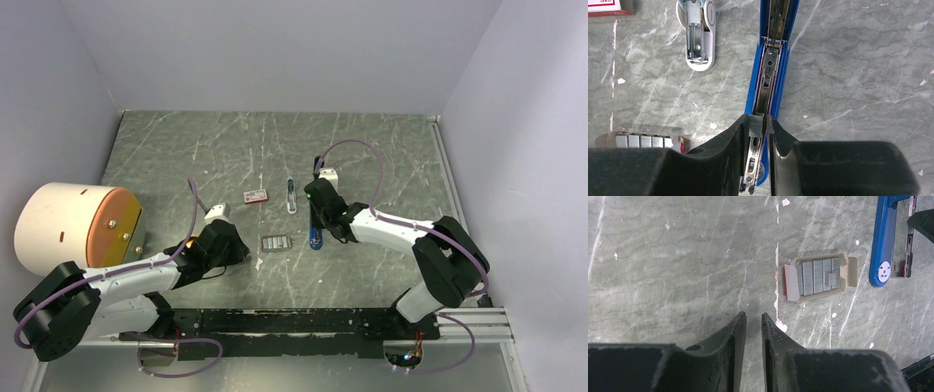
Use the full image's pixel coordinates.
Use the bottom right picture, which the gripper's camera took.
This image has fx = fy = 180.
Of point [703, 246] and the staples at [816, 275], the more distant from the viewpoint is the staples at [816, 275].
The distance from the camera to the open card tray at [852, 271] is 20 cm.
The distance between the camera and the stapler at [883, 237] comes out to 22 cm.
